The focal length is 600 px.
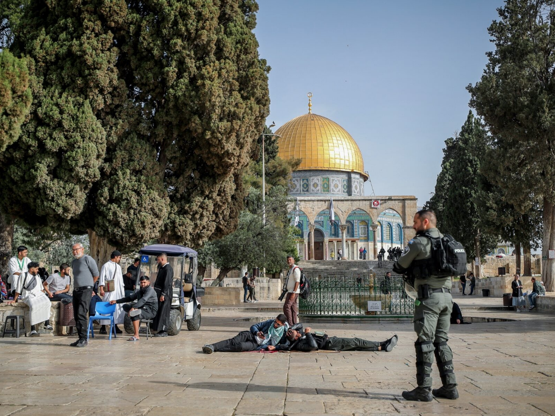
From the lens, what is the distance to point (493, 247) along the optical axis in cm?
3272

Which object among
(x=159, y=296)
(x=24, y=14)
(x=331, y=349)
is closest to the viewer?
(x=331, y=349)

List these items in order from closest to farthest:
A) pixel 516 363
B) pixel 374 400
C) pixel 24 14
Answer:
pixel 374 400
pixel 516 363
pixel 24 14

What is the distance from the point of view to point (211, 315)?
53.0 feet

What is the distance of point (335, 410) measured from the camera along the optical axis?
4030 millimetres

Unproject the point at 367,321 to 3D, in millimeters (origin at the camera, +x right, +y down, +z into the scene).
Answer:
(2039, 2564, 13596)

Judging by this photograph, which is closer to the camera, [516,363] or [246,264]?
[516,363]

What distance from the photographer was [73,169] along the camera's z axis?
1164 centimetres

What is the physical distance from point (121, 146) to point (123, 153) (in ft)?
0.67

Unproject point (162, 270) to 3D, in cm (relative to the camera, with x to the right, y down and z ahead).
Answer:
(-175, 95, 906)

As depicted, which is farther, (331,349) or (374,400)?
(331,349)

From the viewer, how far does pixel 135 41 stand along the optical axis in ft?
41.5

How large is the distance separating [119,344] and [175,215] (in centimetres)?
516

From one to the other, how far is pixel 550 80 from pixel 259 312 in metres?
11.1

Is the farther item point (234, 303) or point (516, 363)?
point (234, 303)

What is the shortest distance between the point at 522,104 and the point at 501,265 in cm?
2653

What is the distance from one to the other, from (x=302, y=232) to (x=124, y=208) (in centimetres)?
3748

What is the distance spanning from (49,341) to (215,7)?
25.9ft

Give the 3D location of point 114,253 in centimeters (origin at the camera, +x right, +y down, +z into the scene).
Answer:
(-252, 70, 924)

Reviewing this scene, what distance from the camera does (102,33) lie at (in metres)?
12.3

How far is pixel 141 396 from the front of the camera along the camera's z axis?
4.46 meters

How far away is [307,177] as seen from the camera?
51.4m

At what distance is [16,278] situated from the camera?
30.1 ft
